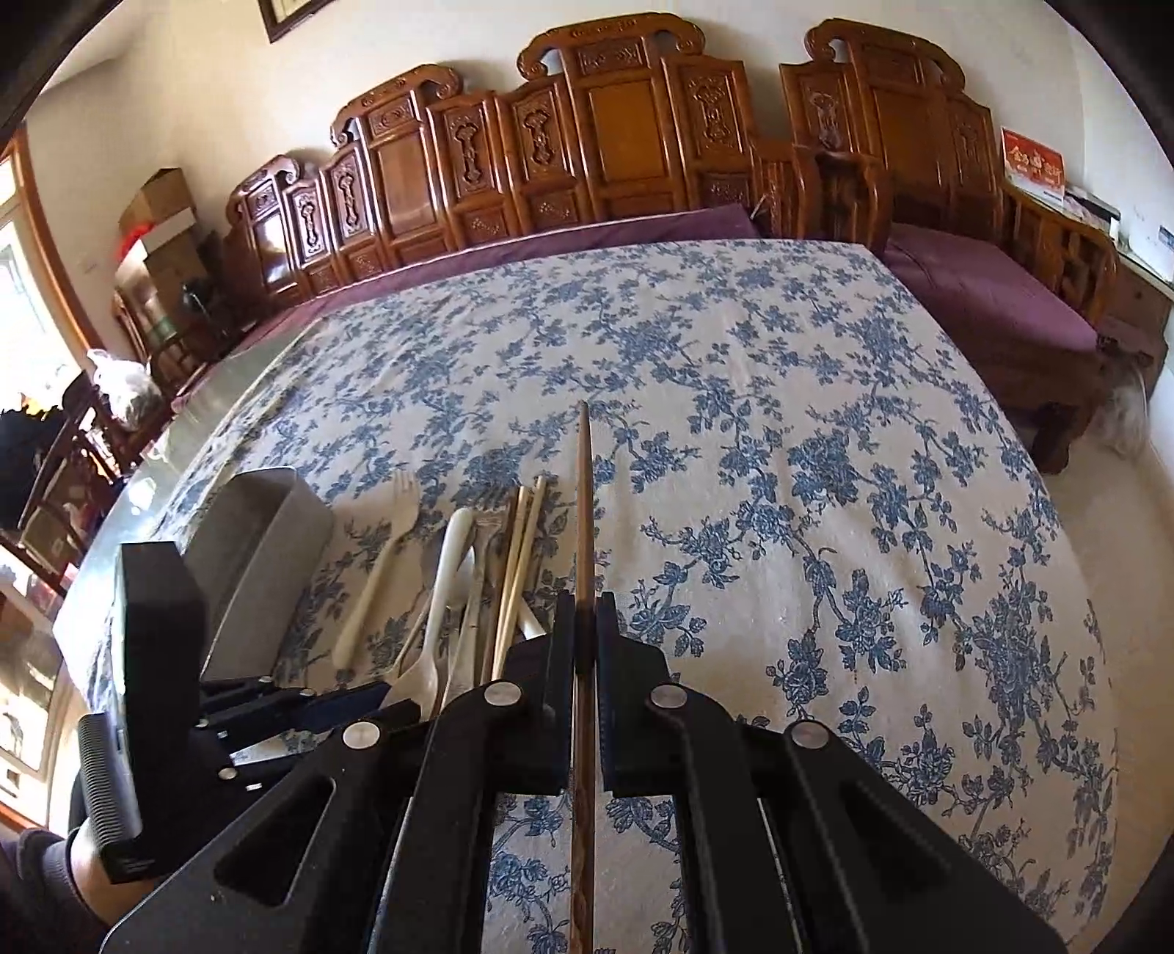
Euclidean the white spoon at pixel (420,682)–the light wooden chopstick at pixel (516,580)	8.1 centimeters
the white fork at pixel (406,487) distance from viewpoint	33.6 centimeters
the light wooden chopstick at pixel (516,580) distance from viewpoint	24.8 centimeters
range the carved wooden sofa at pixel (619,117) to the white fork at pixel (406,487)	118.2 centimeters
